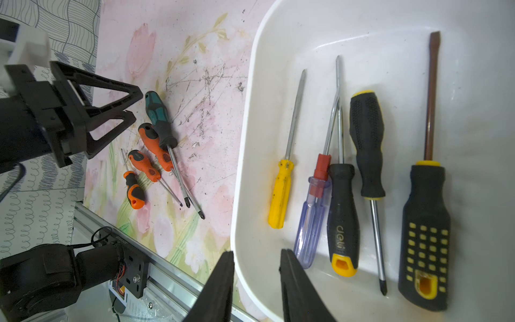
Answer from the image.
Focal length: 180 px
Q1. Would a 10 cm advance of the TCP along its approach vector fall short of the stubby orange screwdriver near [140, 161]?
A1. yes

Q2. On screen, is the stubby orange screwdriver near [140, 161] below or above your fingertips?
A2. The stubby orange screwdriver near [140, 161] appears above the fingertips in the picture.

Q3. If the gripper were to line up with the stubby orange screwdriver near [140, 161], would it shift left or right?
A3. The stubby orange screwdriver near [140, 161] lies to the gripper's left.

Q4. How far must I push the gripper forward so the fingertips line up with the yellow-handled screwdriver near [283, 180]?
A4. Along the gripper's pointing direction, the yellow-handled screwdriver near [283, 180] lies ahead of the fingertips by 9.8 cm.

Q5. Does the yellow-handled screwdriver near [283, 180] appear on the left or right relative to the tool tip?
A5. With the gripper as reference, the yellow-handled screwdriver near [283, 180] sits to the right.

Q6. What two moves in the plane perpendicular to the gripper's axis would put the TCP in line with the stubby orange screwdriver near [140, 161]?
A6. The sideways and vertical offset from the gripper's axis to the stubby orange screwdriver near [140, 161] is 21.4 cm to the left and 6.7 cm down.

